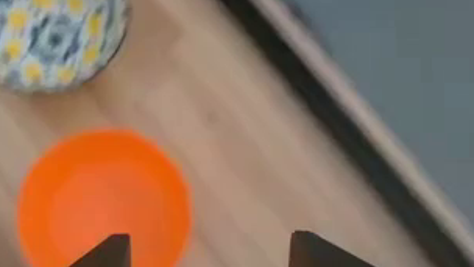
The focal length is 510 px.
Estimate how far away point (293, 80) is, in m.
0.407
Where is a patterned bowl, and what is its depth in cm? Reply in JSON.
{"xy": [42, 0], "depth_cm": 40.3}
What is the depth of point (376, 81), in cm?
137.2
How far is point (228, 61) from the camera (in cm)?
41.4
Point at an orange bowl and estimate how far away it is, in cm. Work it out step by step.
Pixel: (105, 188)
Edge pixels: (21, 194), (189, 223)
Size in pixels = sqrt((189 - 21)^2 + (223 - 194)^2) = 170 px
True size: about 11.7 cm
Distance = focal length * true size / size in pixels = 510 * 11.7 / 170 = 35.1 cm
